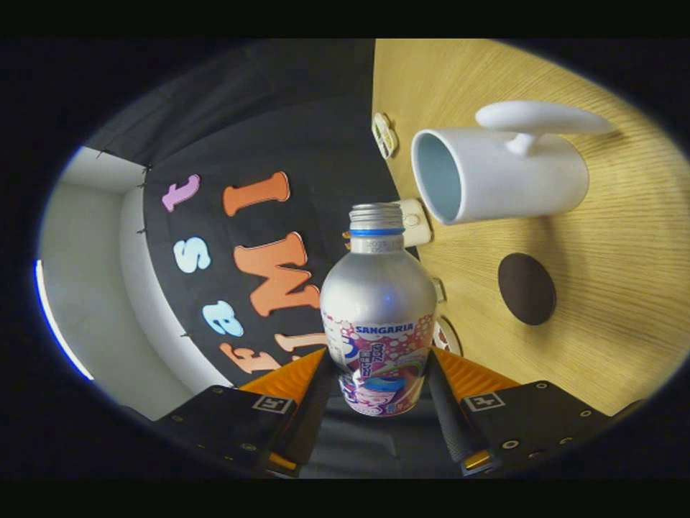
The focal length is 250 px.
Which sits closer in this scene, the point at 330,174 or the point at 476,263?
the point at 476,263

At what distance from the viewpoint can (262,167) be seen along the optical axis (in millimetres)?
801

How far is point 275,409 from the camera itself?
0.217 feet

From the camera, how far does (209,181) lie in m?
0.849

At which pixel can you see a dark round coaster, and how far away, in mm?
(527, 289), 179 mm

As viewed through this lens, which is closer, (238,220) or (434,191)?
(434,191)

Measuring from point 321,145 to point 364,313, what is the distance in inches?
33.62

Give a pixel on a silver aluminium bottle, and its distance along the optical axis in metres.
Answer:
(379, 303), 0.101 metres

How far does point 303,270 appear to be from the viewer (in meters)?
0.804

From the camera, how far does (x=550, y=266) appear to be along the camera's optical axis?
0.138 meters

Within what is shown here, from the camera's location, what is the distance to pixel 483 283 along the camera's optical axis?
0.283 metres

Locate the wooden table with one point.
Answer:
[624,303]

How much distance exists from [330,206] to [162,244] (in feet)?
2.910

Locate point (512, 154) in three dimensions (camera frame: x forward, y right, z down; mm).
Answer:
(82, 76, -65)

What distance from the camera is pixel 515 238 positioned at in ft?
0.592

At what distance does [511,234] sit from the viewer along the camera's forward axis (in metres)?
0.186

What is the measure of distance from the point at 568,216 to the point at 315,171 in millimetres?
790

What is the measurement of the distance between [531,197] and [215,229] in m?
0.979

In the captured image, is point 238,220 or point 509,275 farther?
point 238,220

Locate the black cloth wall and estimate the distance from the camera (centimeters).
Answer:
(308, 144), 76.3 centimeters

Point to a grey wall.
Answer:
(93, 288)

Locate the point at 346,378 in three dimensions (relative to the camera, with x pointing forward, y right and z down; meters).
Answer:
(0.122, -0.001, 0.086)

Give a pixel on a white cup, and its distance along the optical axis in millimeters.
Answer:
[506, 175], 88 millimeters
